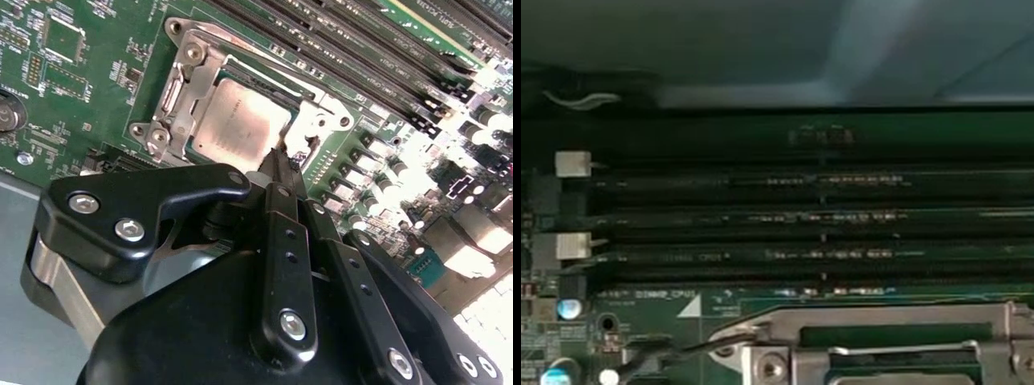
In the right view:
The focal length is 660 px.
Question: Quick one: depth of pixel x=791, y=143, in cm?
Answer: Pixel x=791, y=143 sits about 18.2 centimeters away.

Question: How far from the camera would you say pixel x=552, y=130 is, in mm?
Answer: Approximately 183 millimeters.

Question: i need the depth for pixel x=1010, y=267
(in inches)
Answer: Its depth is about 7.1 inches.

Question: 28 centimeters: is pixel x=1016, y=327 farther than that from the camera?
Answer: No.

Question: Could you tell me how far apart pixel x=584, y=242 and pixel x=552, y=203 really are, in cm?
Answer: approx 2.2 centimeters

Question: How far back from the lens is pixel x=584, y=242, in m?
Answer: Around 0.163 meters.

